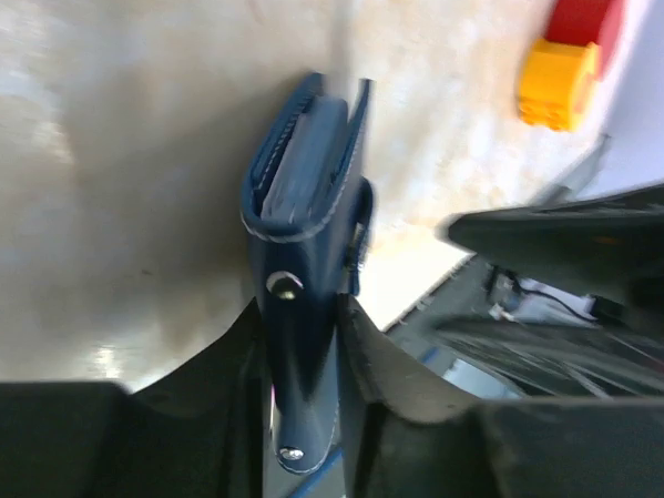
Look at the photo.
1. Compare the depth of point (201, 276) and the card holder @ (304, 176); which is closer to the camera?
I'd say the card holder @ (304, 176).
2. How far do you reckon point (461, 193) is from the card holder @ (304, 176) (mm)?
approx 207 mm
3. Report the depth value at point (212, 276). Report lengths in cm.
That's 14.1 cm.
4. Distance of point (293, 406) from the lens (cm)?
Close to 12.6 cm.
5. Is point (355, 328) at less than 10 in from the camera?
Yes.
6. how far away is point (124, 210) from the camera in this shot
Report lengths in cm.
I'd estimate 10.8 cm.
